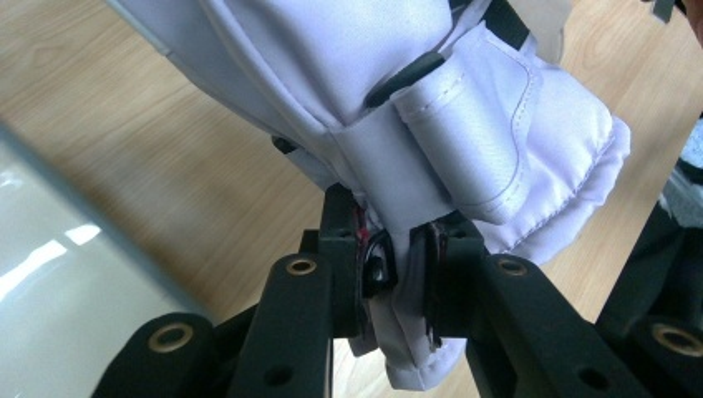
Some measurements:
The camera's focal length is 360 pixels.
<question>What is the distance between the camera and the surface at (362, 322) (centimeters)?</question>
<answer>8.9</answer>
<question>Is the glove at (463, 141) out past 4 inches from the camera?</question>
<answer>nope</answer>
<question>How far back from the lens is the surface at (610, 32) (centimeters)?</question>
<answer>36.0</answer>
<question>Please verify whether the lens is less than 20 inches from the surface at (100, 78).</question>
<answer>yep</answer>
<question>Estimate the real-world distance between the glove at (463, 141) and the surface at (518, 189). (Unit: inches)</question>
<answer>0.7</answer>
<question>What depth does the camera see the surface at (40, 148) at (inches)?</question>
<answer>8.3</answer>
